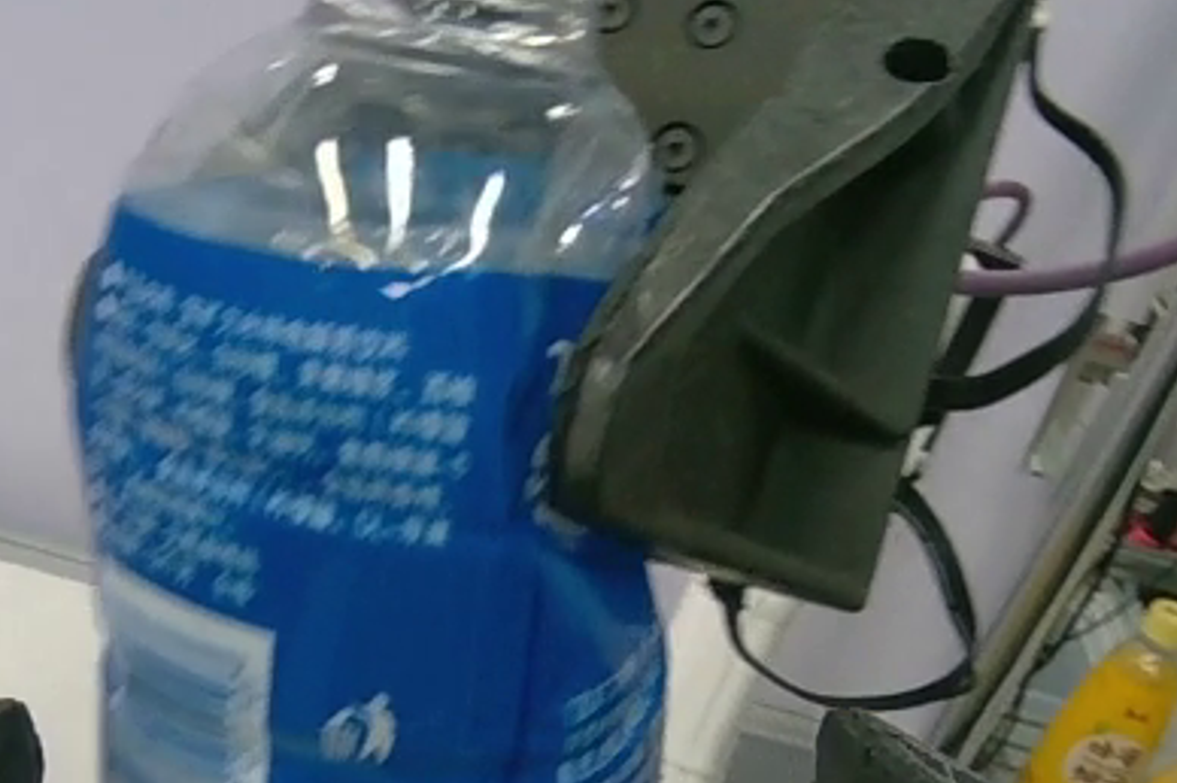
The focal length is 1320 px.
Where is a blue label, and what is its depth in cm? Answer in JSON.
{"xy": [389, 669], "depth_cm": 10.7}
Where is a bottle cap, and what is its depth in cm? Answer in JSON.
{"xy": [1175, 626], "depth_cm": 79.9}
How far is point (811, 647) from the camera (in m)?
0.97
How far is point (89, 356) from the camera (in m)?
0.11
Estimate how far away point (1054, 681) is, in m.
0.93
